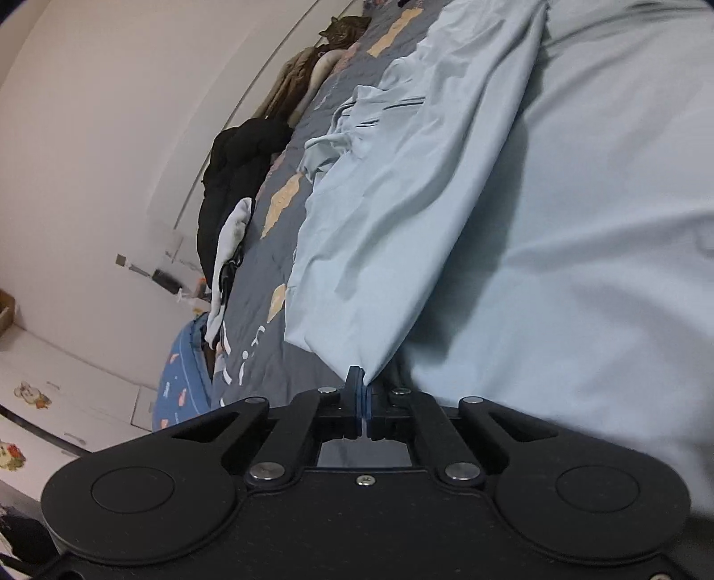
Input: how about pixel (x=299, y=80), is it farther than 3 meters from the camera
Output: nope
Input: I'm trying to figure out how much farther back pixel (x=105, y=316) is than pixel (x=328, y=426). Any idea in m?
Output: approx. 1.54 meters
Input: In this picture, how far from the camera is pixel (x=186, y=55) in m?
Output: approx. 1.24 meters
